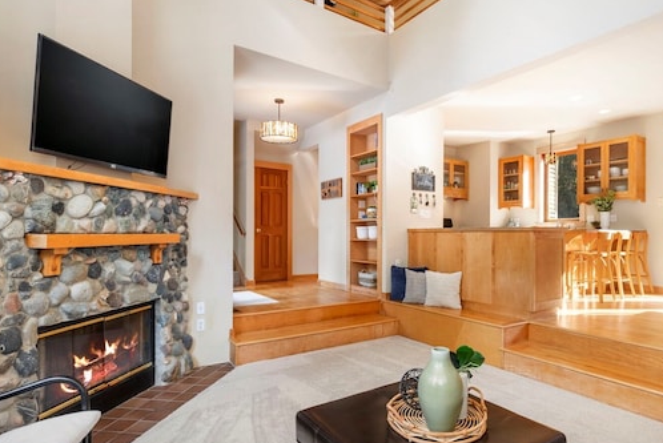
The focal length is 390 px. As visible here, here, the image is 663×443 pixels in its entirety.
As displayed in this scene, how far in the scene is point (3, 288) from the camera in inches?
84.5

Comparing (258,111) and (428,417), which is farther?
(258,111)

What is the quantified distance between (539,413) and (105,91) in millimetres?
3738

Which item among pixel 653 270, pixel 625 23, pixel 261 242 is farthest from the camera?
pixel 261 242

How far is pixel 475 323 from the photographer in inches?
148

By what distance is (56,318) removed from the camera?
8.03 ft

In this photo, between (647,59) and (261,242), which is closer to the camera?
(647,59)

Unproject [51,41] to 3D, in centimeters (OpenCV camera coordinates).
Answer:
(-161, -103, 245)

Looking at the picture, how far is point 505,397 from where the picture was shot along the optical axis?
2844 mm

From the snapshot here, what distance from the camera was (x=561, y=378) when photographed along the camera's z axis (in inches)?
117

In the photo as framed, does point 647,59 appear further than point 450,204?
No

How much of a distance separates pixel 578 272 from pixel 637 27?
3372mm

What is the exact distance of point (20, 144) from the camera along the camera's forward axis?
2.81 meters

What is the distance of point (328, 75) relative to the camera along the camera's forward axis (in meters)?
4.67

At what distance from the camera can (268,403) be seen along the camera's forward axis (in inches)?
113

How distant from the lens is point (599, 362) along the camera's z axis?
2.98 m

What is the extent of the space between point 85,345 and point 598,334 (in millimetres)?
3926

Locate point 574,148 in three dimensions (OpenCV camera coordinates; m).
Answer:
(4.15, -1.25, 6.40)

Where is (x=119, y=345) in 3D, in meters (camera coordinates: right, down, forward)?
(-1.58, 0.94, 3.06)

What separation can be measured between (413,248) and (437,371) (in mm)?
3744

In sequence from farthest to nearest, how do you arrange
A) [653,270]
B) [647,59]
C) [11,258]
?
1. [653,270]
2. [647,59]
3. [11,258]

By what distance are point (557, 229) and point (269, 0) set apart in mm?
3912

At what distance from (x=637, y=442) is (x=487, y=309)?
6.86ft
